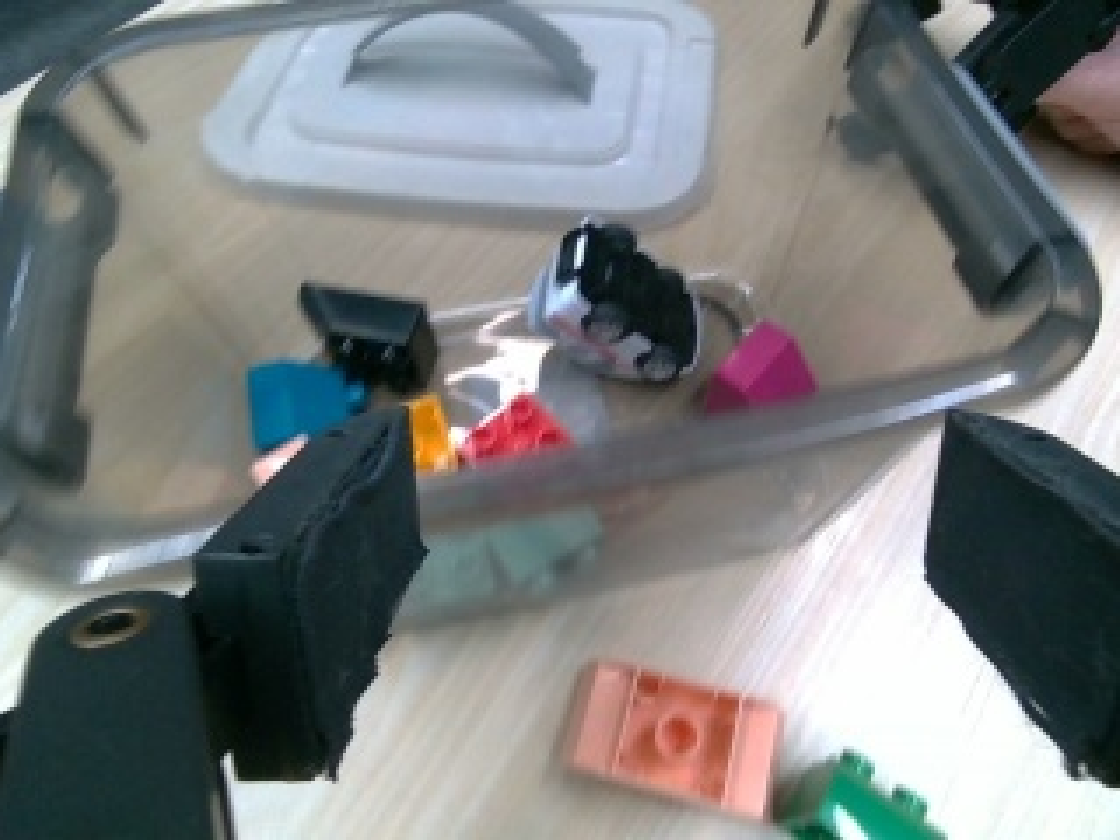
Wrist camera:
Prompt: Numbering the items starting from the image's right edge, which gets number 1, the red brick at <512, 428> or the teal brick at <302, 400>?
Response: The red brick

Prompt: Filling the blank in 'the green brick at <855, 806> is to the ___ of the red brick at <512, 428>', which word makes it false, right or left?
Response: Left

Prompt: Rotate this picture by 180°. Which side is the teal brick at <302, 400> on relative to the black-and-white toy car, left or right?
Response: Right

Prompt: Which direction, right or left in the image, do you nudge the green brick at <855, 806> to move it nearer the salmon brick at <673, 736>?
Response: Left

